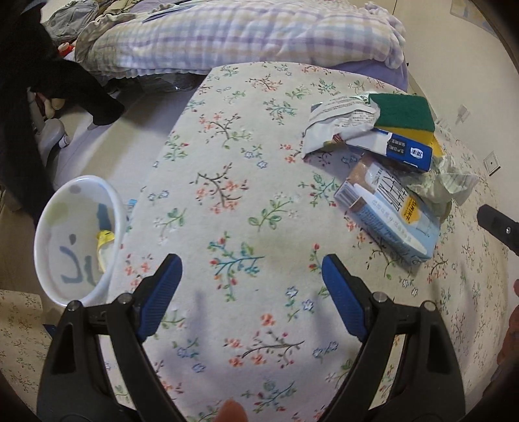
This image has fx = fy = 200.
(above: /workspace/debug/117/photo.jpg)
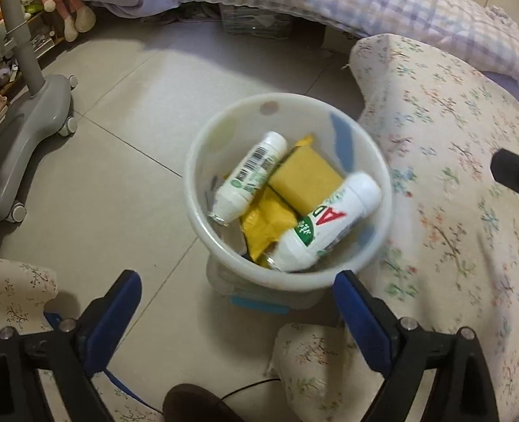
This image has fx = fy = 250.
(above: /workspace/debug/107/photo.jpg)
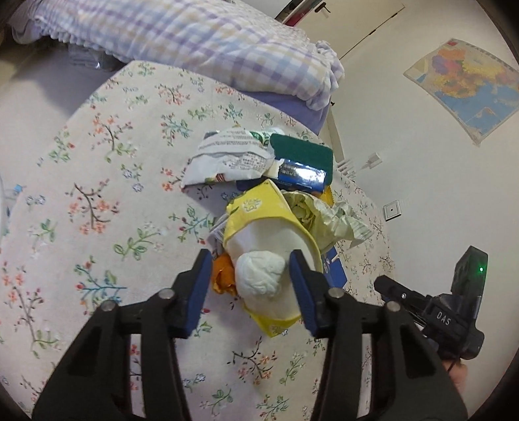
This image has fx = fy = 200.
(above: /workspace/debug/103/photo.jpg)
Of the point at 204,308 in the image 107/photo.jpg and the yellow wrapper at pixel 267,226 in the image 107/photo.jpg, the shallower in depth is the yellow wrapper at pixel 267,226 in the image 107/photo.jpg.
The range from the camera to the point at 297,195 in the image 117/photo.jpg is 19 cm.
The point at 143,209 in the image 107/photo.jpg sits 50 cm from the camera.
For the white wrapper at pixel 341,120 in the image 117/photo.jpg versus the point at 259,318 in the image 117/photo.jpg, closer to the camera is the point at 259,318 in the image 117/photo.jpg.
